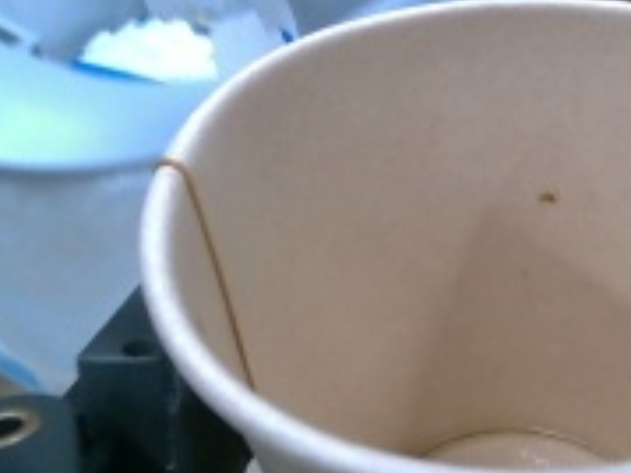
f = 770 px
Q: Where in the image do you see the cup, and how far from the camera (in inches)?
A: (544, 312), 5.4in
